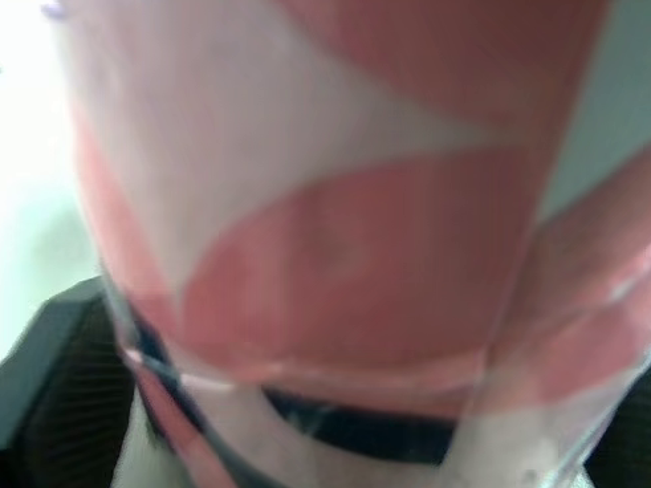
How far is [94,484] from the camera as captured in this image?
0.220 feet

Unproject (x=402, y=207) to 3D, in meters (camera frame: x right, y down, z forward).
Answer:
(0.006, -0.003, 0.043)

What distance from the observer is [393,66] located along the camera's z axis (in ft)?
0.13

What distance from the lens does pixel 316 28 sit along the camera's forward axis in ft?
0.13

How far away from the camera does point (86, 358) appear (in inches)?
2.66

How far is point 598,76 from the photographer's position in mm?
44

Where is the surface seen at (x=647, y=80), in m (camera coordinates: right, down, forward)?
(0.028, -0.014, 0.045)

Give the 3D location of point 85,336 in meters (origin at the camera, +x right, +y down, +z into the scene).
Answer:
(-0.032, 0.012, 0.068)

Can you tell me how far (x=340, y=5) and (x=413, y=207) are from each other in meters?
0.02

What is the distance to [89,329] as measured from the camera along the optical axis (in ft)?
0.23

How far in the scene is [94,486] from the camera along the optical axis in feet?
0.22

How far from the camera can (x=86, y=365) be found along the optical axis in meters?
0.07

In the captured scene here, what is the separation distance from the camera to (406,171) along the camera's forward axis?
1.64 inches
